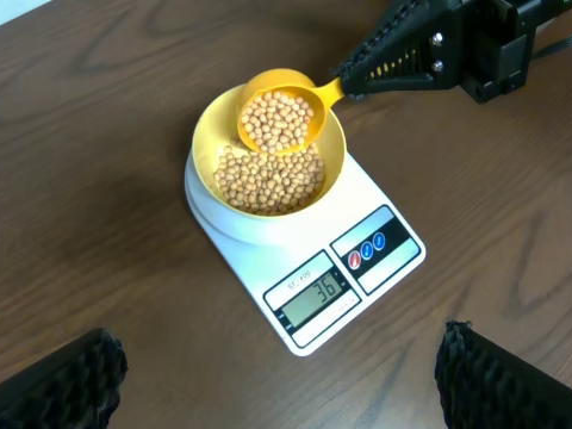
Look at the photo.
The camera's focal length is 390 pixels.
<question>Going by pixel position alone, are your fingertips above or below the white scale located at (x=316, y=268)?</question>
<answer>In the photo, the fingertips are below the white scale located at (x=316, y=268).</answer>
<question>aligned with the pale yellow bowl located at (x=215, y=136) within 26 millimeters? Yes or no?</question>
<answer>No.</answer>
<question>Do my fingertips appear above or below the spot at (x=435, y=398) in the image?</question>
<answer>The fingertips appear above the spot at (x=435, y=398) in the image.</answer>
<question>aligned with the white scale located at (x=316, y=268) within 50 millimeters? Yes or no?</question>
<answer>No.</answer>
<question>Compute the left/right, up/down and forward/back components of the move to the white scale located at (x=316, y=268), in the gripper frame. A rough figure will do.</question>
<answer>It's 1 inch right, 5 inches down and 8 inches forward in the gripper's frame.</answer>
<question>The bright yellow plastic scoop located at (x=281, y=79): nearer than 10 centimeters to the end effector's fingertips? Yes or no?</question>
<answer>No.</answer>
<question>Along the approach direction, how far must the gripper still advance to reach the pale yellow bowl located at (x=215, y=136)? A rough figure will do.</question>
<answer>10 inches along the approach axis.</answer>
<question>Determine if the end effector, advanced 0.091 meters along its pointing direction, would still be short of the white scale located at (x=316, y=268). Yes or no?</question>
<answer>Yes.</answer>
